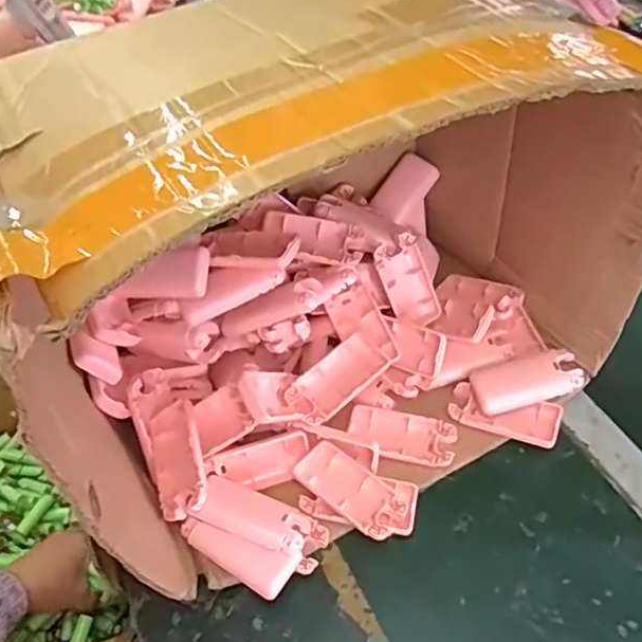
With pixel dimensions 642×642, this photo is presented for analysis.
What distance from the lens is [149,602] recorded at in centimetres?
48.4

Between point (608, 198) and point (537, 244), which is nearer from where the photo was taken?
point (608, 198)

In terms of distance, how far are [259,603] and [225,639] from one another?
0.035 metres

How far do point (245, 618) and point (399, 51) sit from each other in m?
0.412

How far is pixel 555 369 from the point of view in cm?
54.9

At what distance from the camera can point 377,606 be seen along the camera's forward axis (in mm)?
469

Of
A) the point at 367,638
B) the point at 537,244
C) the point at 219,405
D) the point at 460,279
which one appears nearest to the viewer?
the point at 367,638

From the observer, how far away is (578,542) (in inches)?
19.12

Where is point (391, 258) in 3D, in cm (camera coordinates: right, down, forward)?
(6.7, -5.8, 58.1)

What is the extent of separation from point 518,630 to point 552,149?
0.378 m

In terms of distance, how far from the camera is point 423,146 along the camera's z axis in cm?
65.9

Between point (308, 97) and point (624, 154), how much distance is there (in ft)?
0.807

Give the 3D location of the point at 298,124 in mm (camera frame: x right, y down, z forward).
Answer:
(-12, -104, 328)

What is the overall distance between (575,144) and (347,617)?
0.406 metres

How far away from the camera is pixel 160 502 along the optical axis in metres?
0.479

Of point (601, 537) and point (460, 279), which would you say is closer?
point (601, 537)

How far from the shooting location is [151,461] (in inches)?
19.69

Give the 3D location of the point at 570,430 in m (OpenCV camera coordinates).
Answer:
(0.225, 0.099, 0.551)

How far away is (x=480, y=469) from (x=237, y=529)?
218 millimetres

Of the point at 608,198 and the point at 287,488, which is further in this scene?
the point at 287,488

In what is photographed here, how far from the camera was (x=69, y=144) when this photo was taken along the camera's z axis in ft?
1.114

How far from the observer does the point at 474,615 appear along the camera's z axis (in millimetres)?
459

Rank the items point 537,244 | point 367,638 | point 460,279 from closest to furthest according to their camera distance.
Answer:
point 367,638 < point 537,244 < point 460,279
